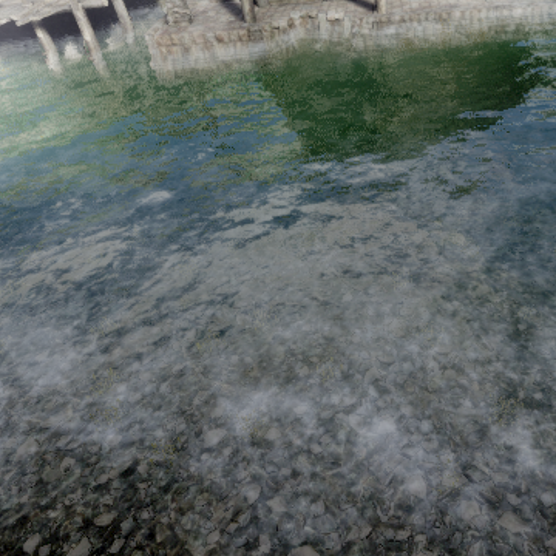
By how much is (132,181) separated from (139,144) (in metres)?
2.13

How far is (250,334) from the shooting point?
8.12 m

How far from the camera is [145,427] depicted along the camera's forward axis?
7079 mm

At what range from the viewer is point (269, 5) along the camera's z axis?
18076mm

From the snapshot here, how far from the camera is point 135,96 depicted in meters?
17.5

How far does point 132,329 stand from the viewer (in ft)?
29.2

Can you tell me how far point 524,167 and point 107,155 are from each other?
11.3 meters

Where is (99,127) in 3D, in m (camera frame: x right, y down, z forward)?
(-5.57, -4.89, 16.26)

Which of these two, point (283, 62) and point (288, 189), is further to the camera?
point (283, 62)

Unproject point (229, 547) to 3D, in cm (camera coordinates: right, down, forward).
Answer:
(-42, 263, 552)

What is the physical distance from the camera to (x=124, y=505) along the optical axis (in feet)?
20.4

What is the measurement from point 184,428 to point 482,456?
367cm

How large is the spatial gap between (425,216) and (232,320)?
4.21 meters

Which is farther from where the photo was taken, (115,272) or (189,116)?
(189,116)

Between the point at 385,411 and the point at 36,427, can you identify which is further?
the point at 36,427

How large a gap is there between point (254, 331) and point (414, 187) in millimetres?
4799

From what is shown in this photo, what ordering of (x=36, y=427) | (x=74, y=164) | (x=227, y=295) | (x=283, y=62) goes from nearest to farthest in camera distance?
(x=36, y=427), (x=227, y=295), (x=74, y=164), (x=283, y=62)

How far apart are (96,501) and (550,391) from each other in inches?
216

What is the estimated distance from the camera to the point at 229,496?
5.97m

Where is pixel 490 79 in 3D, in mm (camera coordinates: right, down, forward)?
(6271, -5876, 13227)

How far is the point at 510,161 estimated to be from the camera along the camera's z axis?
10250 millimetres

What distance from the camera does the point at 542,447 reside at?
18.0 feet

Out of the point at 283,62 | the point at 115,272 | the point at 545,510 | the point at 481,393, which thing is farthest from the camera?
the point at 283,62
